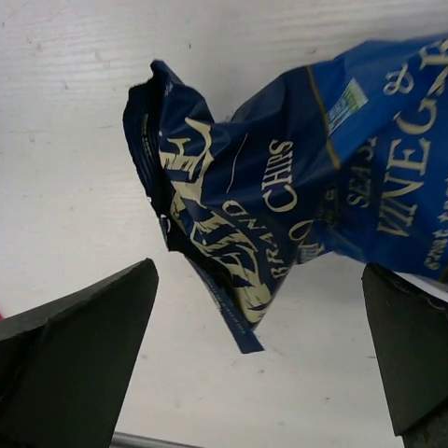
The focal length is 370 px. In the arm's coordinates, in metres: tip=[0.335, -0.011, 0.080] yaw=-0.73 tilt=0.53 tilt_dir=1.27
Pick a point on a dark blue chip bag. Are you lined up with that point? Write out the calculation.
Dark blue chip bag: at (349, 205)
Where the gripper would land: (259, 270)
Offset right in the image ≈ 0.033 m
Offset up in the image ≈ 0.029 m
Image right, in the arm's axes = (cos(yaw), sin(yaw)) = (cos(-0.73), sin(-0.73)) = (0.745, -0.667)
Image up, in the arm's axes = (-sin(yaw), cos(yaw)) = (0.667, 0.745)
Move = offset right × image right + offset up × image up = 0.033 × (0.745, -0.667) + 0.029 × (0.667, 0.745) = (0.044, 0.000) m
New position = tip + move = (0.335, -0.011) + (0.044, 0.000) = (0.379, -0.011) m
Distance to move = √(0.044² + 0.000²) = 0.044 m
Lined up (within 0.02 m)? 0.044 ≥ 0.02, so no
